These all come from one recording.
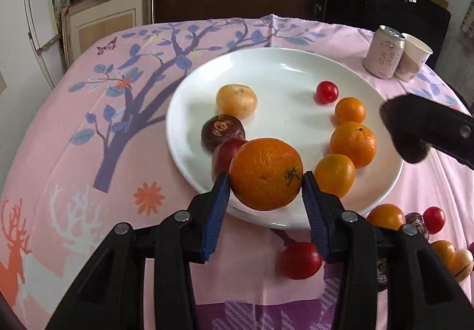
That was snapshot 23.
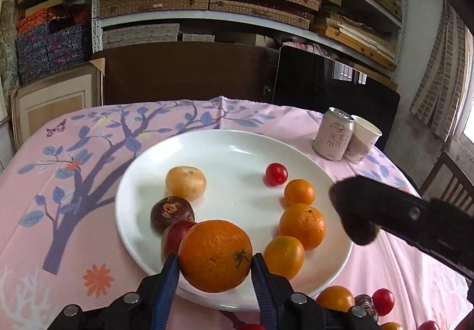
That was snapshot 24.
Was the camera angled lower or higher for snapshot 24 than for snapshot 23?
higher
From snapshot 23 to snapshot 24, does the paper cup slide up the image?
no
